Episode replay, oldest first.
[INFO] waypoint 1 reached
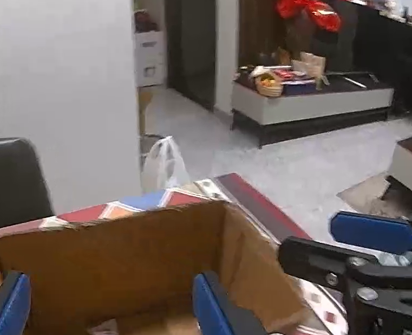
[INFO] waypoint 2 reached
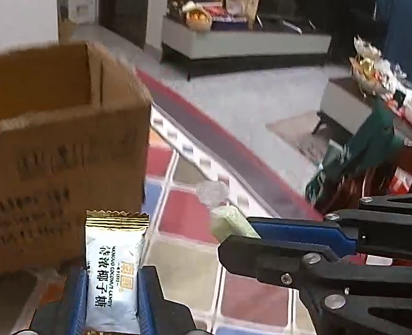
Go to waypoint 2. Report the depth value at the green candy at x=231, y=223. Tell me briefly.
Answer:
Looks like 0.5 feet.
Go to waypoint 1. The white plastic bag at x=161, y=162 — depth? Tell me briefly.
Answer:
About 5.0 feet.
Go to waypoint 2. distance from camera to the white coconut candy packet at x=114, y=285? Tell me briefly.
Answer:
Depth: 0.4 feet.
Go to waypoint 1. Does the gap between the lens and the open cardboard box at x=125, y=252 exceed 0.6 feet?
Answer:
yes
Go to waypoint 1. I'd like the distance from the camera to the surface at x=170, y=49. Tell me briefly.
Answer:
About 10.8 feet.
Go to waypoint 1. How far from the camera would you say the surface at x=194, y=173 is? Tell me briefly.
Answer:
6.7 feet from the camera.
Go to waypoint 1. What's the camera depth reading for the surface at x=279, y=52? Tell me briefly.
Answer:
Around 8.1 feet.
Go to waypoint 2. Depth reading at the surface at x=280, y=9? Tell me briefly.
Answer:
Its depth is about 9.6 feet.
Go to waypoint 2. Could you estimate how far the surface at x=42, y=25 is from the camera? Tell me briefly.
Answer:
I'd estimate 3.7 feet.
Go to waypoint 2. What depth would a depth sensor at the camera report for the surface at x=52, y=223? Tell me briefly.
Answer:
Depth: 0.7 feet.
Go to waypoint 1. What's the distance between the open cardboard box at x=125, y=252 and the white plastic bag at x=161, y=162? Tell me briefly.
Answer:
Looks like 4.1 feet.
